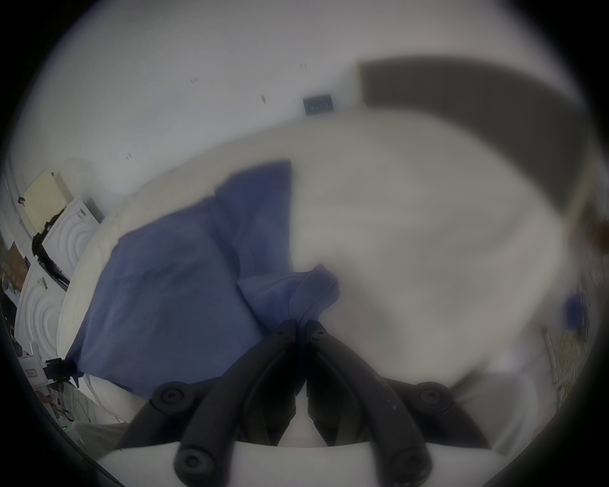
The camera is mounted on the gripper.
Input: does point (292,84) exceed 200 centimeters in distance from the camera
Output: no
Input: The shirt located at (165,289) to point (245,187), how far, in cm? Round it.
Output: 23 centimeters
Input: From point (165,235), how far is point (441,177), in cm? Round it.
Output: 54 centimeters
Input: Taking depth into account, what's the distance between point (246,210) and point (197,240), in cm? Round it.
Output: 10 centimeters
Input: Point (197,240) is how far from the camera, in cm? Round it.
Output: 26 centimeters
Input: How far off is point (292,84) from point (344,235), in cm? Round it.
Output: 107 centimeters
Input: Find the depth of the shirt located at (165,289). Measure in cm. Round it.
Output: 22 centimeters
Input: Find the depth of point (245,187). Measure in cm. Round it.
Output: 31 centimeters
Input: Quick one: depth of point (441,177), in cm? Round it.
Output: 25 centimeters
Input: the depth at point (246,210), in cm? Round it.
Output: 28 centimeters
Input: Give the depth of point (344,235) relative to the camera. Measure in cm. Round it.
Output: 22 centimeters
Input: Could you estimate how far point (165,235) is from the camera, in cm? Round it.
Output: 29 centimeters
